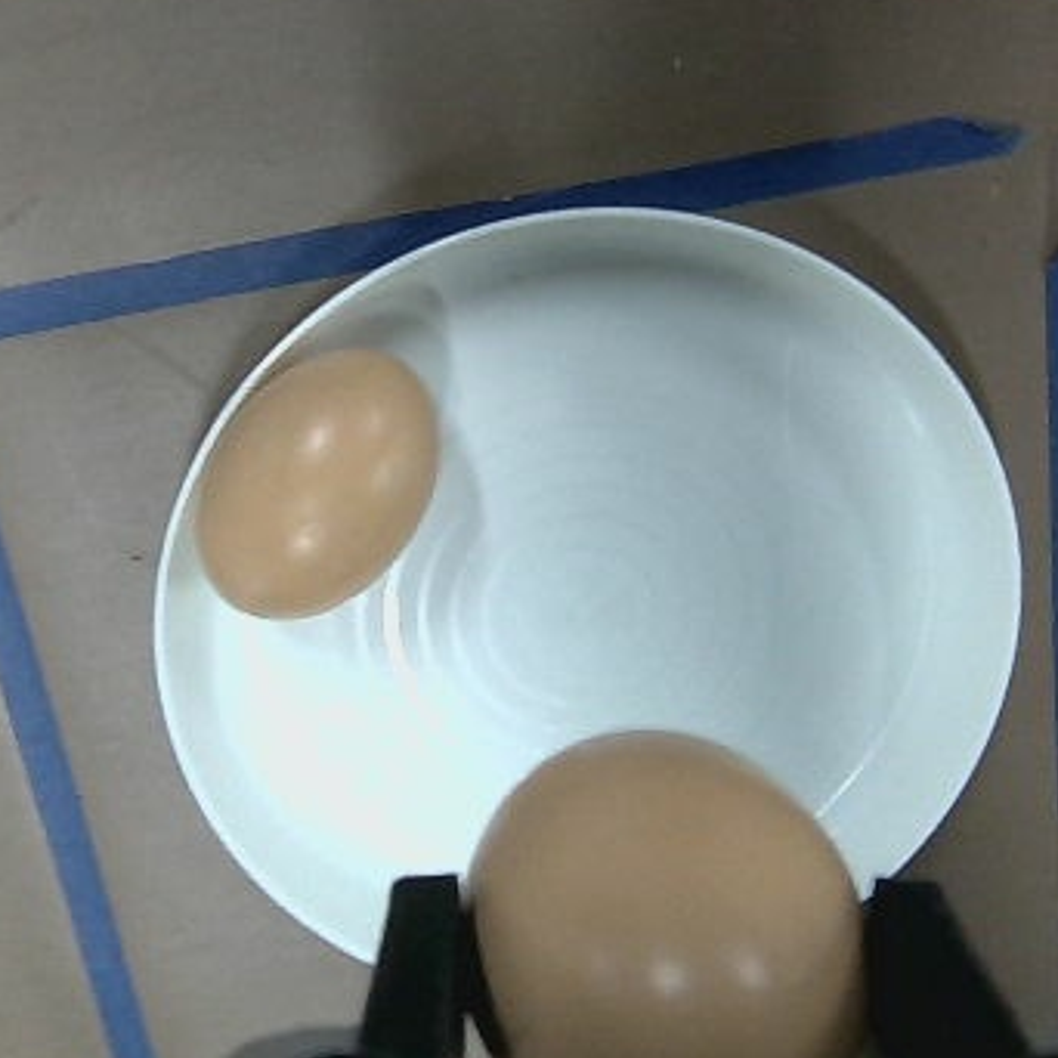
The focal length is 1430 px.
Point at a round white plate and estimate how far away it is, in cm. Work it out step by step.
Position in the image: (734, 533)
Opposite edges: (152, 630), (1012, 508)
Span in pixels = √((1012 - 152)² + (630 - 508)²) = 869 px
Real span ≈ 17.1 cm
Distance from the camera = focal length × real span / span in pixels = 1430 × 17.1 / 869 = 28.1 cm
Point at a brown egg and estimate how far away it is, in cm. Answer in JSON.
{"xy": [669, 951], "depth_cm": 13.3}
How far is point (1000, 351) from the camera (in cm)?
28.7
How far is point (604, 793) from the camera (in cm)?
14.6
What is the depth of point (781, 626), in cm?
29.7
